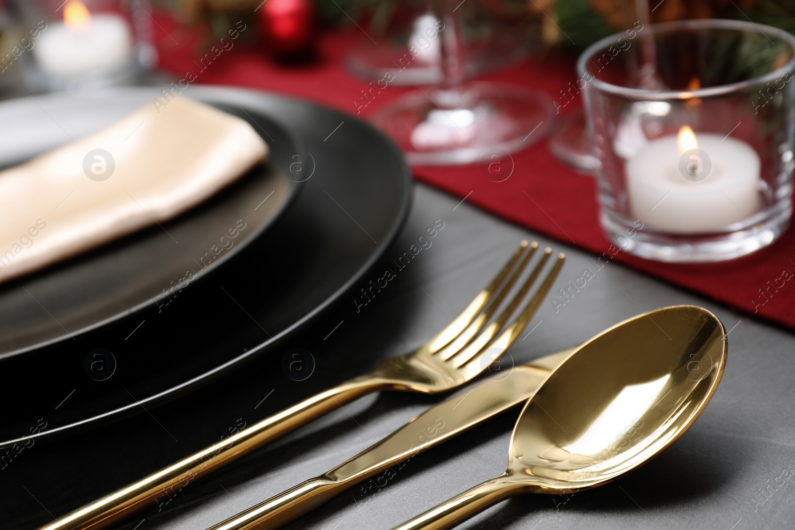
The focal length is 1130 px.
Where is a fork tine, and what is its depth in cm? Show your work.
Location: (499, 319)
Edges: (457, 367), (551, 251)
Size in the image = sqrt((551 - 457)^2 + (367 - 251)^2) = 149 px
Actual size ≈ 3.8 cm
Distance from the camera = focal length * actual size / size in the image = 1130 * 3.8 / 149 = 28.8 cm
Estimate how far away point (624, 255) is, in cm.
32.2
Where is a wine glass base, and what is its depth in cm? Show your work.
Location: (464, 122)
Edges: (378, 127), (552, 114)
Size in the image = sqrt((552 - 378)^2 + (127 - 114)^2) = 174 px
Actual size ≈ 6.8 cm
Distance from the camera = focal length * actual size / size in the image = 1130 * 6.8 / 174 = 44.2 cm
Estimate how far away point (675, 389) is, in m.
0.254
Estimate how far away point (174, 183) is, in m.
0.335
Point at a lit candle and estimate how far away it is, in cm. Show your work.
Location: (693, 183)
Edges: (626, 186), (758, 178)
Size in the image = sqrt((758 - 626)^2 + (186 - 178)^2) = 132 px
Actual size ≈ 3.7 cm
Distance from the camera = focal length * actual size / size in the image = 1130 * 3.7 / 132 = 31.7 cm
